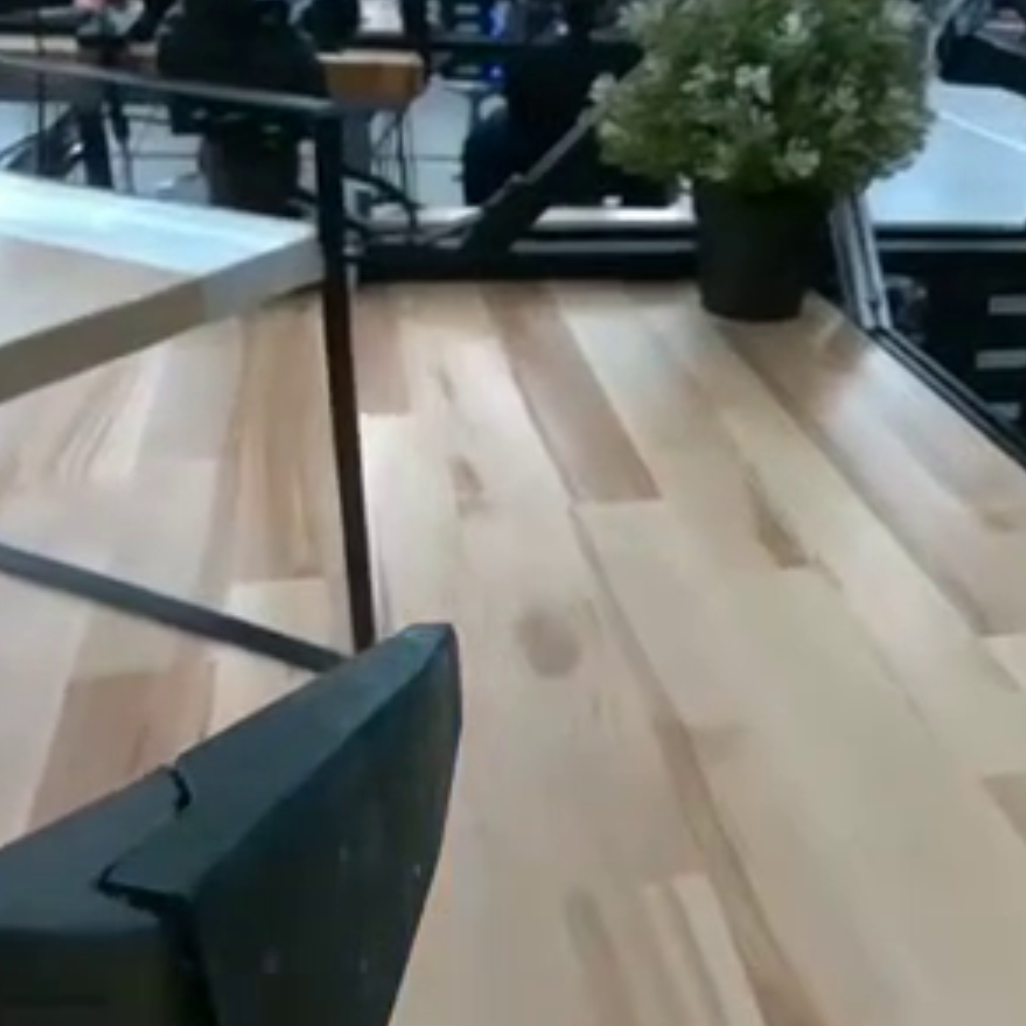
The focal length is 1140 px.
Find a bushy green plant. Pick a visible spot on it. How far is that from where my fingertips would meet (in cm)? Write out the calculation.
Where the fingertips would meet: pixel (788, 691), depth ≈ 11.0 cm
Bushy green plant: pixel (765, 103), depth ≈ 60.7 cm
Ahead = object depth - fingertip depth = 60.7 - 11.0 = 49.7 cm
Right of the fingertips ≈ 3.4 cm
Down from the fingertips ≈ -22.8 cm
Total distance = sqrt(ahead^2 + right^2 + down^2) = sqrt(49.7^2 + 3.4^2 + (-22.8)^2) = 54.8 cm
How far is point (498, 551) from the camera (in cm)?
45.2
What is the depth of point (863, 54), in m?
0.62
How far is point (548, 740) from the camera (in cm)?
35.7
